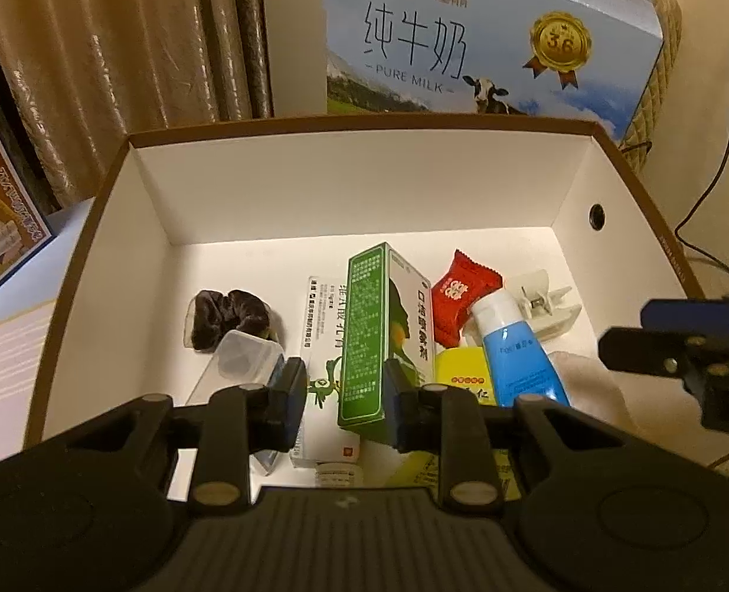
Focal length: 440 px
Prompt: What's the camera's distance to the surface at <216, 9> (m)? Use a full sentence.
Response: The distance between the lens and the surface at <216, 9> is 0.926 m.

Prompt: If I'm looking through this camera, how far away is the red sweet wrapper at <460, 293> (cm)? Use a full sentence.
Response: Looking through the camera, the red sweet wrapper at <460, 293> is about 30.1 cm away.

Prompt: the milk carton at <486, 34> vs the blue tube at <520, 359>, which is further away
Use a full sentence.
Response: Comparing the milk carton at <486, 34> with the blue tube at <520, 359>, the object at greater depth is the milk carton.

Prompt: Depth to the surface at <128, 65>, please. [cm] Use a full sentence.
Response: Along the camera's viewing axis, the surface at <128, 65> is 101.2 cm out.

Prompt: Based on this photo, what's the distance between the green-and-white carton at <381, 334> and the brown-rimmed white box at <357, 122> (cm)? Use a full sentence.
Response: The distance from the green-and-white carton at <381, 334> to the brown-rimmed white box at <357, 122> is 13.6 cm.

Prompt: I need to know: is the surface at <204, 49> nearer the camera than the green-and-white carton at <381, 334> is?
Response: No

